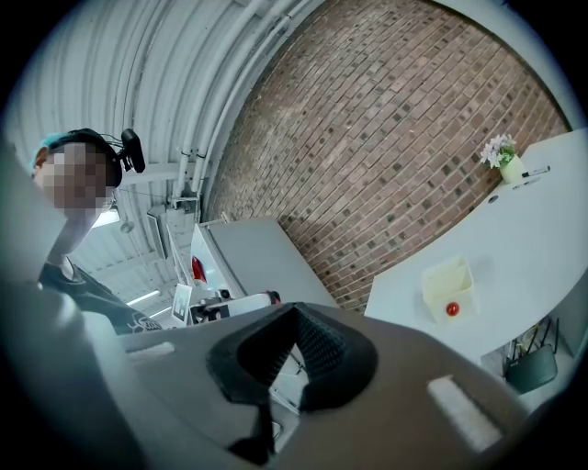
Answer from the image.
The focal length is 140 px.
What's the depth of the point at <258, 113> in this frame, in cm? I'd estimate 92.7 centimetres.
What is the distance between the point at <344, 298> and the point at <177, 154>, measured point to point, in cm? Looks like 231.0 centimetres.
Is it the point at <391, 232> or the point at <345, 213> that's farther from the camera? the point at <345, 213>
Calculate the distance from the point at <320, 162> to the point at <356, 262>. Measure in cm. 65.0 centimetres or so.
